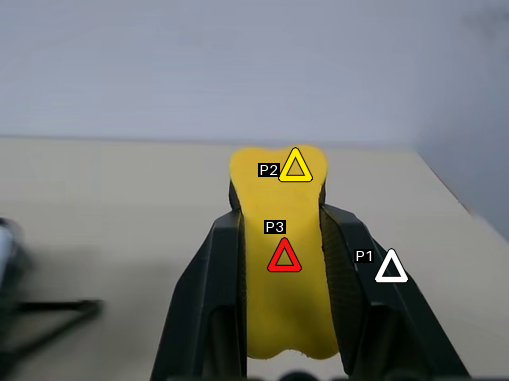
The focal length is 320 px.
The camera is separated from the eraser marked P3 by 9 centimeters.
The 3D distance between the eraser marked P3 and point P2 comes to 3 centimeters.
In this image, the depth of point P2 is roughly 10 centimeters.
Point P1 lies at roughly 7 centimeters from the camera.
